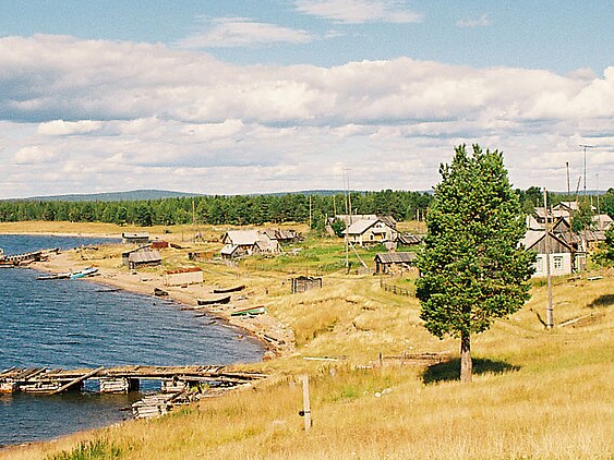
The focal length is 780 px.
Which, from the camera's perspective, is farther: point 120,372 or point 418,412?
point 120,372

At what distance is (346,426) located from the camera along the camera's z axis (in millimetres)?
28915

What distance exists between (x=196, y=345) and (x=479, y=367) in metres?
33.3

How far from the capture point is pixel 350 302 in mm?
76595

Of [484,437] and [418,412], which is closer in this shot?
[484,437]

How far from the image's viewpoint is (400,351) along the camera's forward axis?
5676 cm

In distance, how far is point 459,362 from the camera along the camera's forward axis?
45.8m

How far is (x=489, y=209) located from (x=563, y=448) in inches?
967

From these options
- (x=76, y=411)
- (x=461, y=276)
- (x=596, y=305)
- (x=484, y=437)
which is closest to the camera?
(x=484, y=437)

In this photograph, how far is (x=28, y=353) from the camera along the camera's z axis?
216 ft

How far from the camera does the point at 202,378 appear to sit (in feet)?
171

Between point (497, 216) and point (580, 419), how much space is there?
1608 cm

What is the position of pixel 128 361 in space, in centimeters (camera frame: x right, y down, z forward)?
(-1438, 1049, 6283)

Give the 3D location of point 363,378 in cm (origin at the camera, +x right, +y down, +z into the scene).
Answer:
(302, 805, 4340)

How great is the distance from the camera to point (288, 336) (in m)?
73.9

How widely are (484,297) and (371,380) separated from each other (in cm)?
824

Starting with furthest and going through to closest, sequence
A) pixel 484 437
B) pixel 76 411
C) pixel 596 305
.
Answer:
1. pixel 596 305
2. pixel 76 411
3. pixel 484 437

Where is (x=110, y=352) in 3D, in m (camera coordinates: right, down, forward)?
(-16.67, 10.35, 66.31)

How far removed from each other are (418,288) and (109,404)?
2249cm

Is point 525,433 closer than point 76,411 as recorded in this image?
Yes

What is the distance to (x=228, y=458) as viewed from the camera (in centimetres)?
2257

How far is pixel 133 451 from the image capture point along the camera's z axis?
30727 millimetres

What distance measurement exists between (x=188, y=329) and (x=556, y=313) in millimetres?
35774
